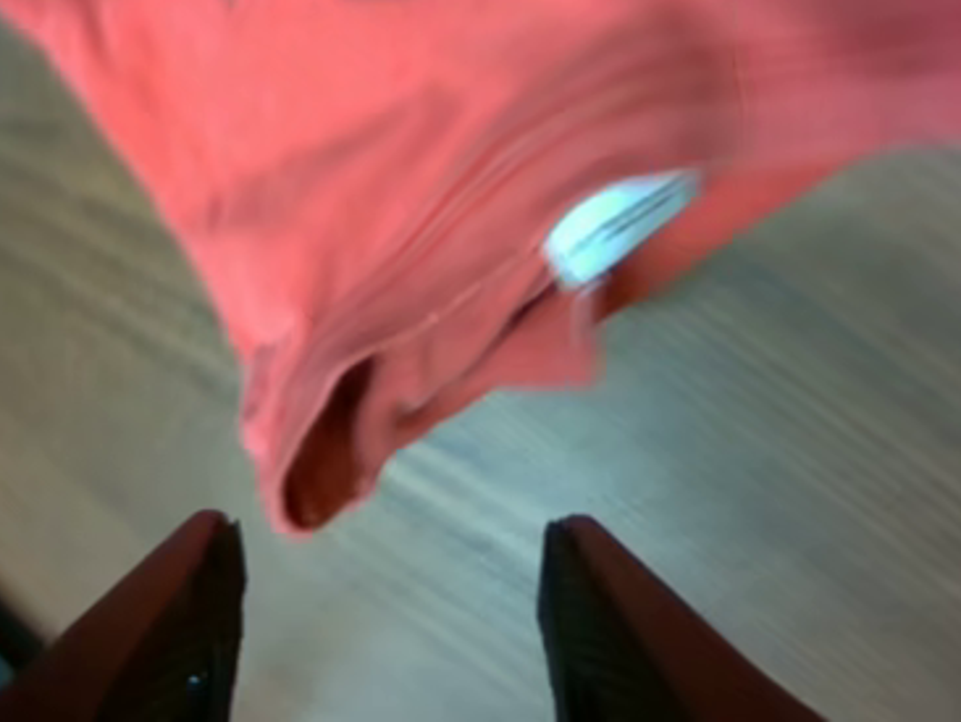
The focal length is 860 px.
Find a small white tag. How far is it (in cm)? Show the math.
Position in the image: (597, 234)
Endpoints: (555, 269), (670, 173)
Apparent size = √((670 − 555)² + (269 − 173)²) = 150 px
Physical size ≈ 3.1 cm
Distance = focal length × physical size ÷ apparent size = 860 × 3.1 ÷ 150 = 17.8 cm
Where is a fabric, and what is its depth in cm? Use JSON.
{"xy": [424, 1], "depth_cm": 20.7}
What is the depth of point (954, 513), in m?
0.19
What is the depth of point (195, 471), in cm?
29.5
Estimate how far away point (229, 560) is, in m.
0.09
